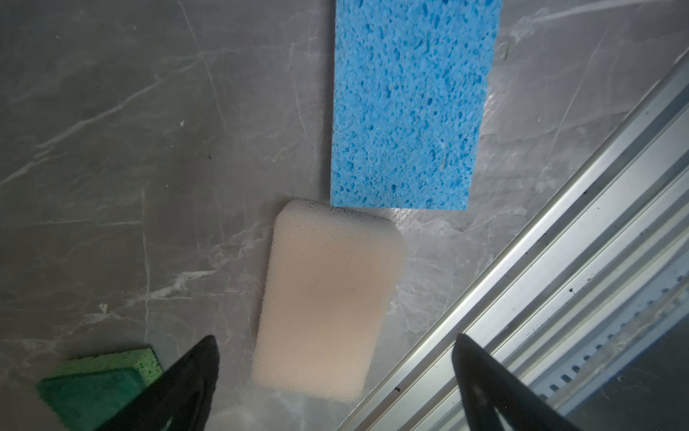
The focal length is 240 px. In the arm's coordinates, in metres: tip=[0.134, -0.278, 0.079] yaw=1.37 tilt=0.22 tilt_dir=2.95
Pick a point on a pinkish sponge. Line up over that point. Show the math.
Pinkish sponge: pixel (324, 302)
Going straight down, the gripper lands at: (337, 292)
Offset right in the picture ≈ -0.007 m
Offset up in the picture ≈ -0.006 m
Picture right, in the arm's axes = (cos(yaw), sin(yaw)) = (cos(1.37), sin(1.37)) = (0.199, 0.980)
Picture up, in the arm's axes = (-sin(yaw), cos(yaw)) = (-0.980, 0.199)
Move = offset right × picture right + offset up × picture up = -0.007 × (0.199, 0.980) + (-0.006) × (-0.980, 0.199) = (0.004, -0.008) m
New position = tip + move = (0.134, -0.278) + (0.004, -0.008) = (0.138, -0.286) m
Distance to move = √(0.004² + (-0.008)²) = 0.009 m
Lined up before moving (within 0.02 m)? 0.009 < 0.02, so yes
